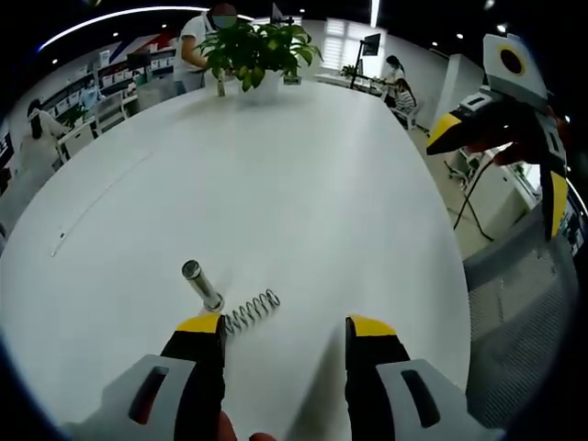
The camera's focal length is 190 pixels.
**In this picture, how far from the camera is the pin at x=200, y=286? No need to be exact. Say it as you would aloud.**
One hundred six millimetres

**So how much further back is the spot at x=190, y=241 than the spot at x=285, y=365, then? No need to be exact. Say it as you would aloud.**
Sixty-three millimetres

**Give me the depth of the spot at x=403, y=157. No need to be exact. Say it as you would aloud.**
Three hundred sixty-eight millimetres

**For this image, determine the depth of the spot at x=287, y=332. No need to be exact. Say it as you would aloud.**
One hundred thirty-one millimetres

